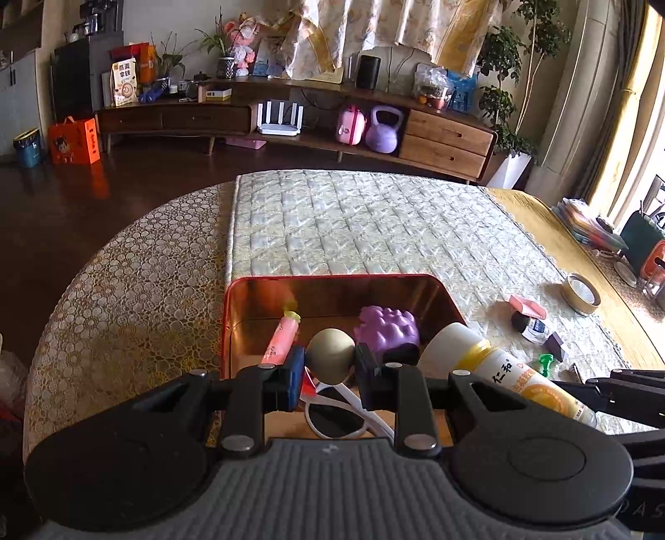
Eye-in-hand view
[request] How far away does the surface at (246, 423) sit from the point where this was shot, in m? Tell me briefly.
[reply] Around 0.07 m.
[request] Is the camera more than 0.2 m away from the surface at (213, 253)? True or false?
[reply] True
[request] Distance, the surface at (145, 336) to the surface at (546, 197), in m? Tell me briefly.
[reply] 2.07 m
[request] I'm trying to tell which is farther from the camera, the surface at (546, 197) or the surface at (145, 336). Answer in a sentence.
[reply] I'd go with the surface at (546, 197).
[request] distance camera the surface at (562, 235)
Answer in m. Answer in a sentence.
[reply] Its depth is about 0.55 m.
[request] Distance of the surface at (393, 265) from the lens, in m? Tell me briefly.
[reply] Depth: 0.38 m.
